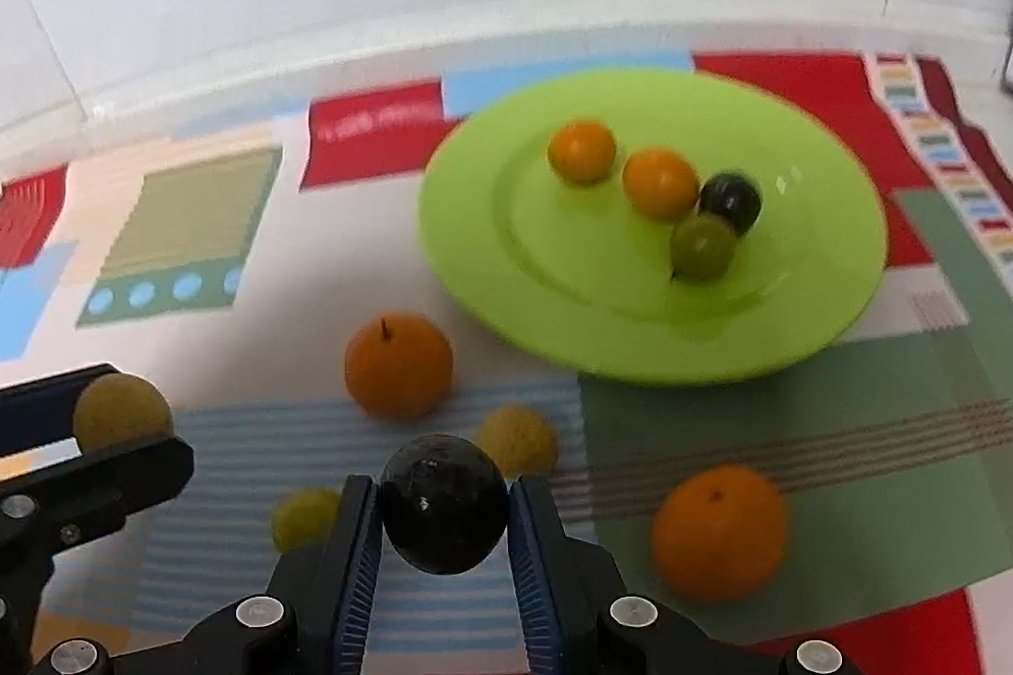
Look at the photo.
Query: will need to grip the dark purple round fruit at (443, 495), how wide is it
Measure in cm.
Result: 2.6
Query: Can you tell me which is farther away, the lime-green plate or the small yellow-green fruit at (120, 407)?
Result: lime-green plate
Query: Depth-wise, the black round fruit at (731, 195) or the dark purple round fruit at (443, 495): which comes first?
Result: dark purple round fruit
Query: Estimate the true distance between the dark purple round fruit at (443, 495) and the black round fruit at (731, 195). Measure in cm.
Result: 19.8
